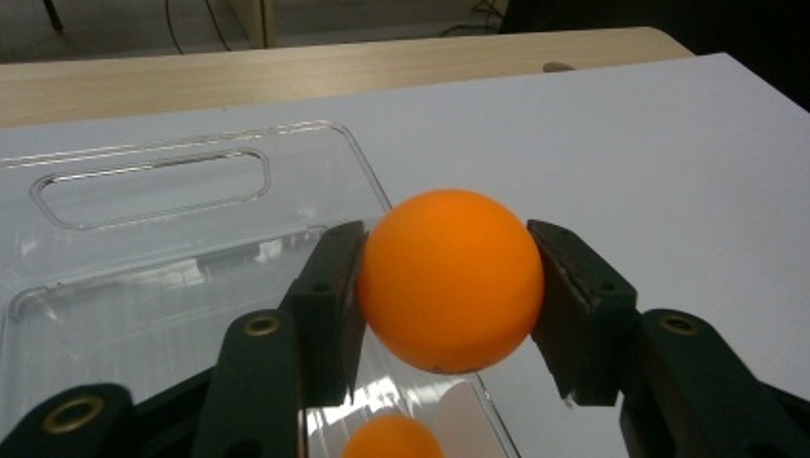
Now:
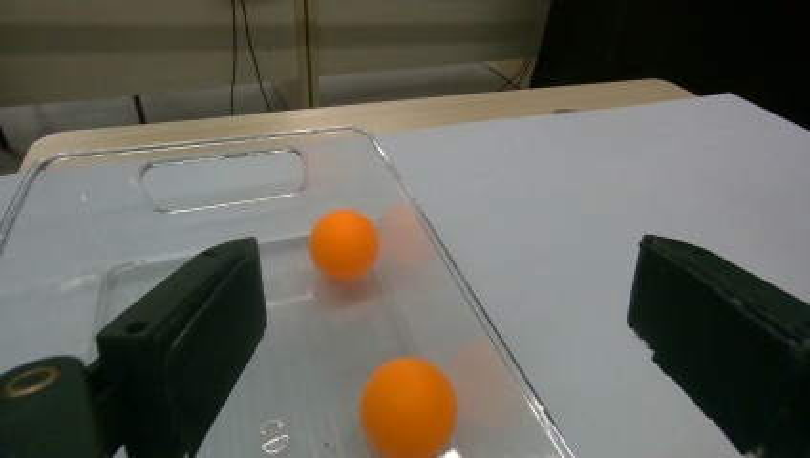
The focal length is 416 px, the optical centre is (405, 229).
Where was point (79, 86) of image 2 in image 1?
out of view
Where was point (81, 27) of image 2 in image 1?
out of view
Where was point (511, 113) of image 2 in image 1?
[498, 65]
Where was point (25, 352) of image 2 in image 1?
out of view
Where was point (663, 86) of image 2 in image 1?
[659, 39]
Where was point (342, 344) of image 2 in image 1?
hidden
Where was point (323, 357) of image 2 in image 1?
hidden
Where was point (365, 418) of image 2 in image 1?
out of view
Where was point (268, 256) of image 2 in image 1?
[222, 268]
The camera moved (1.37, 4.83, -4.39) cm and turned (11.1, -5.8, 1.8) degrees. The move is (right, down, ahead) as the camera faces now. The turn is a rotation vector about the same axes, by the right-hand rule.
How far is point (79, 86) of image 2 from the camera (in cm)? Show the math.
Same point in image 1: out of view, so can't triangulate
Depth ≈ 117.5 cm
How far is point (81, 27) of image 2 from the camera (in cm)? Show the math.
Same point in image 1: out of view, so can't triangulate
Depth ≈ 110.0 cm
